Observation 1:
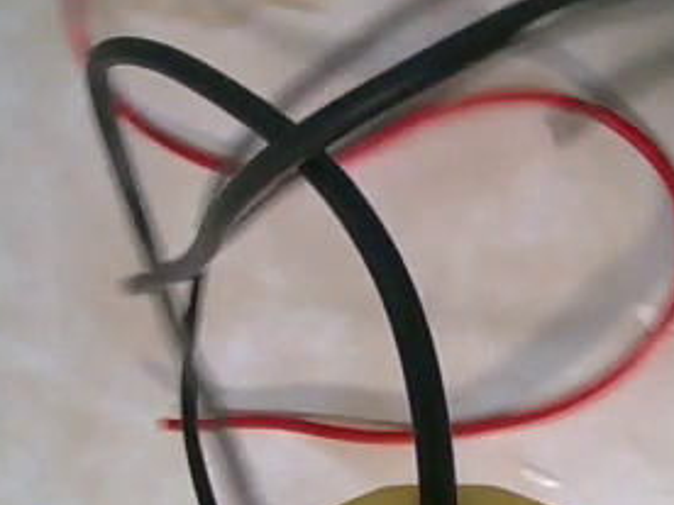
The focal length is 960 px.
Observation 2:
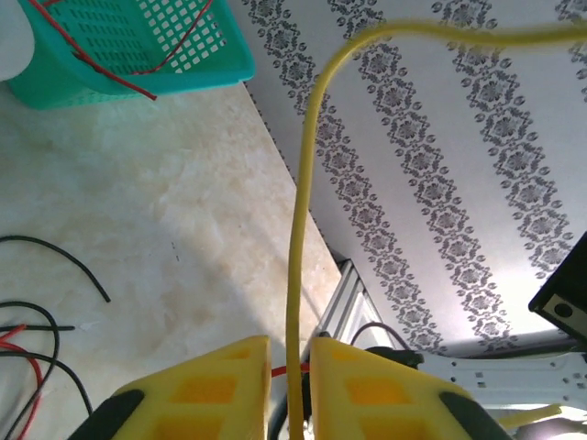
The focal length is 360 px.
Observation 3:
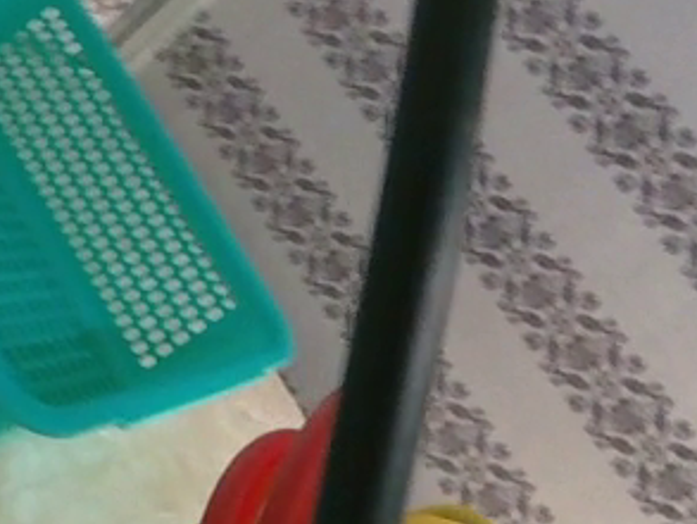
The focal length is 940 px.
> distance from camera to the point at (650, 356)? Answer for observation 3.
Close to 74.1cm.
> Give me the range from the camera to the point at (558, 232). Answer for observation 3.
The camera is 76.3cm from the point at (558, 232).
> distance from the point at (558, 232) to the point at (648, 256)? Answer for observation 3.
Best guess: 7.2cm.
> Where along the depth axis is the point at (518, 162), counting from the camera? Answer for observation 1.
The depth is 20.2cm.
